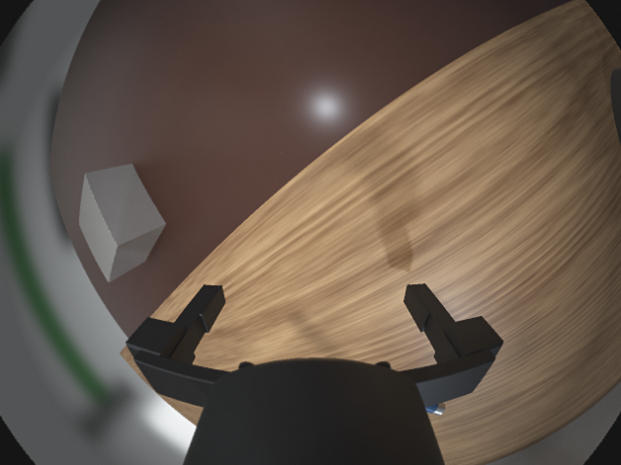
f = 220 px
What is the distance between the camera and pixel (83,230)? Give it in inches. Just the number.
45.0
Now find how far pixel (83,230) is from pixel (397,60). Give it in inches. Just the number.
92.5
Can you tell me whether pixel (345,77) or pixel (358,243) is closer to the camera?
pixel (358,243)
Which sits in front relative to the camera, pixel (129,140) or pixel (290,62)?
pixel (290,62)
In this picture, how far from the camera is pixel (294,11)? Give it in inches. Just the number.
27.6
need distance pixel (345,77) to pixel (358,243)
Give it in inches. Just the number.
37.0
